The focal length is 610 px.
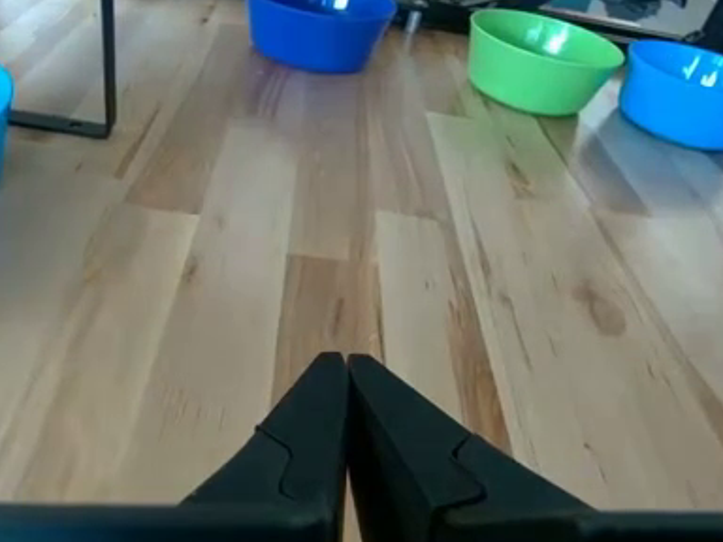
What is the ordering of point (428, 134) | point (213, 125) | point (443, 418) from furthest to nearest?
point (428, 134), point (213, 125), point (443, 418)

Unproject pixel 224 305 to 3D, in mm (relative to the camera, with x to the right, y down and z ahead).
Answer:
(-56, 14, 246)

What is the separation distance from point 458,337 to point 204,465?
123 mm

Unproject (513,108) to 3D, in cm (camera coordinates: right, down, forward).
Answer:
(11.5, -12.5, 48.6)

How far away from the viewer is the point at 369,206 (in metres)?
0.331

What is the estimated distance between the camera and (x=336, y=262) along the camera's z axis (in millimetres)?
287

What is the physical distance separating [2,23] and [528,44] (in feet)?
1.382

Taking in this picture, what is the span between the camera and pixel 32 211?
26.6 centimetres

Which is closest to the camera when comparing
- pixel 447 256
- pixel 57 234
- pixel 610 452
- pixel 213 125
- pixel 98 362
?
pixel 98 362

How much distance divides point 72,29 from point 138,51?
60 millimetres

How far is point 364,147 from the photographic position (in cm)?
38.4

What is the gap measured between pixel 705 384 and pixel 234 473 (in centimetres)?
26.9

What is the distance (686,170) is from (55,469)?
449mm

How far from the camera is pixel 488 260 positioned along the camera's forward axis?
1.036 ft

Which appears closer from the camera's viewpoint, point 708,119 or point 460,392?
point 460,392

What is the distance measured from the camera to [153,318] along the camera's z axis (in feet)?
0.759

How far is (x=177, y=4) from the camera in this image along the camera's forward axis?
0.524m

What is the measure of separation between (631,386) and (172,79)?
1.083ft

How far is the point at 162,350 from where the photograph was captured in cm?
21.9

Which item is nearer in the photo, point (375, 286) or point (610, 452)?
point (610, 452)

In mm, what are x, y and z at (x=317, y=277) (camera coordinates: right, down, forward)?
(-21, 3, 275)

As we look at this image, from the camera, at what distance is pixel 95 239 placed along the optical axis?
0.854ft

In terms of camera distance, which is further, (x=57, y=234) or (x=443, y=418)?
(x=57, y=234)
